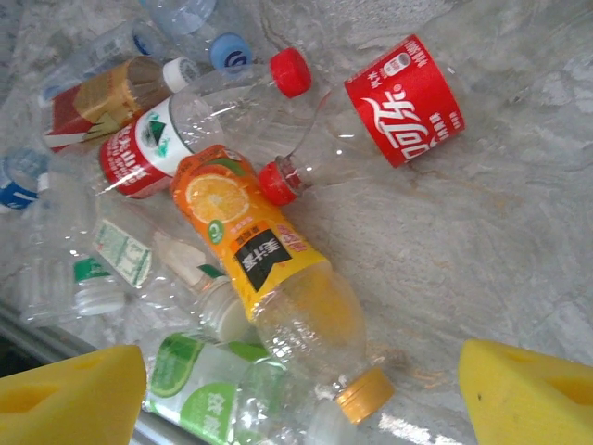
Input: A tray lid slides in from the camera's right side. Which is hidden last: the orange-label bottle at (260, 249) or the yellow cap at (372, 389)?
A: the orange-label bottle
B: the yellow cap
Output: A: the orange-label bottle
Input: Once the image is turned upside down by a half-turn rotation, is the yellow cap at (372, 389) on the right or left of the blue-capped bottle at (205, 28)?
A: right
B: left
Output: B: left
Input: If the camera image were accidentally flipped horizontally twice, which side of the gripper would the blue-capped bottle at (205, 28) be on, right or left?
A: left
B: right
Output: A: left
